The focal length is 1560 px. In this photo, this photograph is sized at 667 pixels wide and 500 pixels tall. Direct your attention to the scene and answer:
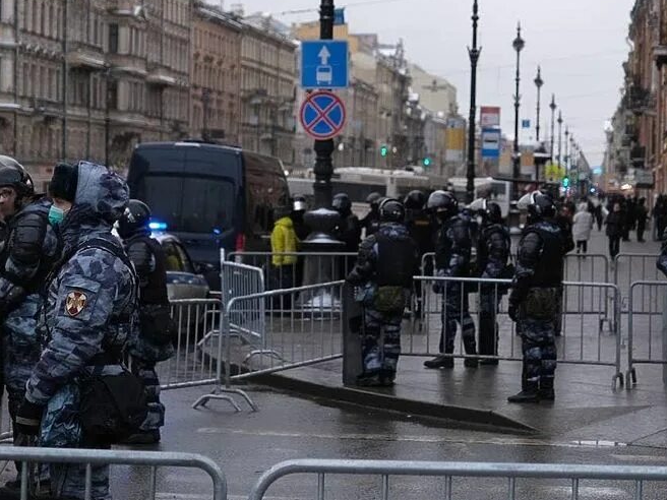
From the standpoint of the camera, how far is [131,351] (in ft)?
36.4

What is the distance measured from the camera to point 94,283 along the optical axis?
639 cm

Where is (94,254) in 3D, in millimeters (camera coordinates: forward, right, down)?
(6445, -991, 19)

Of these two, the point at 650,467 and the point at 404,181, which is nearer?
the point at 650,467

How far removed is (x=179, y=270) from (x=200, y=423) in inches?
317

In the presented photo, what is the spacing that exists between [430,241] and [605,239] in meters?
46.5

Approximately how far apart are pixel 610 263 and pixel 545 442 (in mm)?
12740

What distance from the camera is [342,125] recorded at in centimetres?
2065

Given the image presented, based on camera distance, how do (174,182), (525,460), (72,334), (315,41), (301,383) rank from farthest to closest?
(174,182), (315,41), (301,383), (525,460), (72,334)

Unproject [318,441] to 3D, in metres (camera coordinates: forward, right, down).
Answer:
(11.71, -0.11, 1.44)

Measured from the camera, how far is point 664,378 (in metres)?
14.7

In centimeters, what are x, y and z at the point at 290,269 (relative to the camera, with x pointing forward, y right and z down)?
(2350, -65, 30)

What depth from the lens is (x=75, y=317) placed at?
634cm

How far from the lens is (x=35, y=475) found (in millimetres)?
5680

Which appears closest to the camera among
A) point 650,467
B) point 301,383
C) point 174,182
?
point 650,467

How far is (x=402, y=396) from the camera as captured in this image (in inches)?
532

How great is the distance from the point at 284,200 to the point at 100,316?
26647mm

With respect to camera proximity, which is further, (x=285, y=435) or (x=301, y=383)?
(x=301, y=383)

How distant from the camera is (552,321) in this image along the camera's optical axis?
13.6 metres

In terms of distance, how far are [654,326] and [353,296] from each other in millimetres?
3218

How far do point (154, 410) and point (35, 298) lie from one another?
134 inches

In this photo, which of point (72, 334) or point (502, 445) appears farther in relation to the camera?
point (502, 445)

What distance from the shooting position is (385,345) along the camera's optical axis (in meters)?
14.3
